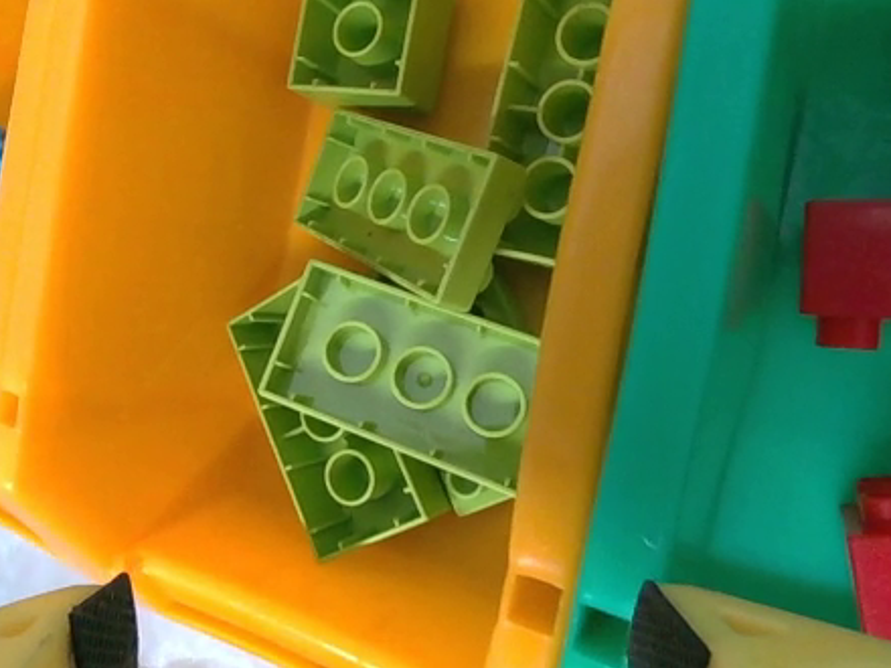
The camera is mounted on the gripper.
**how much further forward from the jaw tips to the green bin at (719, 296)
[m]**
0.021

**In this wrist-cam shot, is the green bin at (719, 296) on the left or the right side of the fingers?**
right

